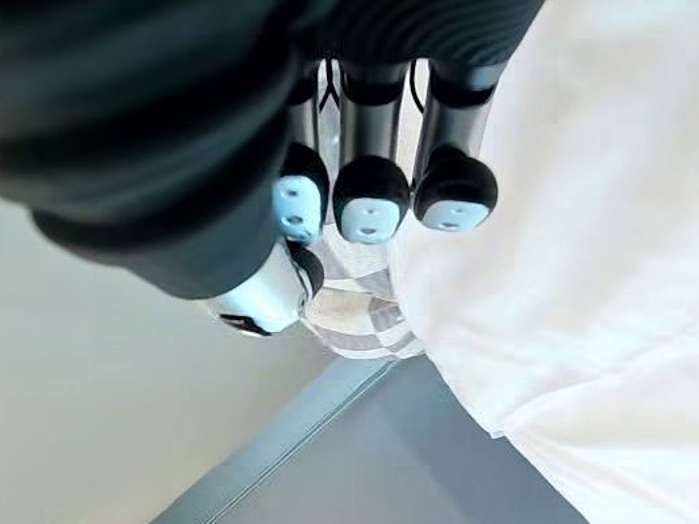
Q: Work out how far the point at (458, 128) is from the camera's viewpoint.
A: 10.1 cm
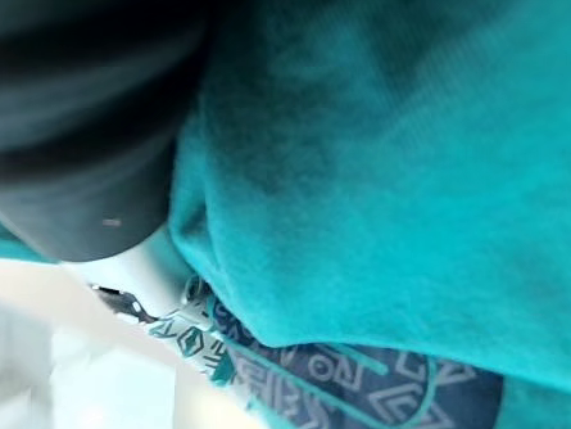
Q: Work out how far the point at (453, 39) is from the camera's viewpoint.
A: 4.6 cm
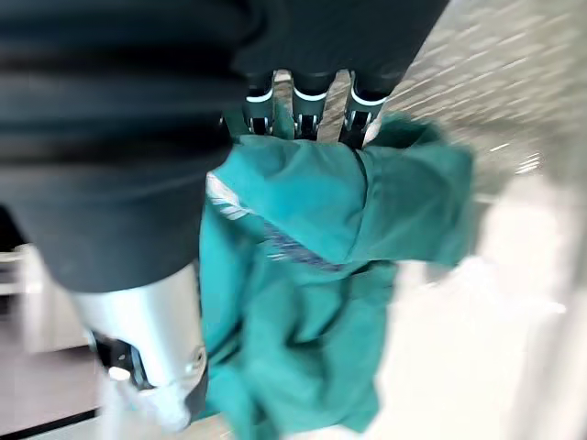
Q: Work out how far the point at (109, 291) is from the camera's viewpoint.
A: 6.5 cm
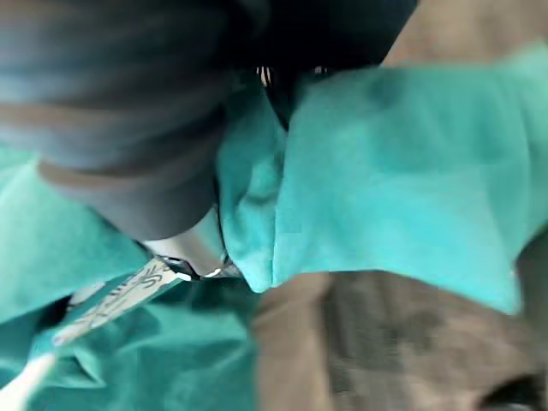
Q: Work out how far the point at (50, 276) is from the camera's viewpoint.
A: 7.1 cm
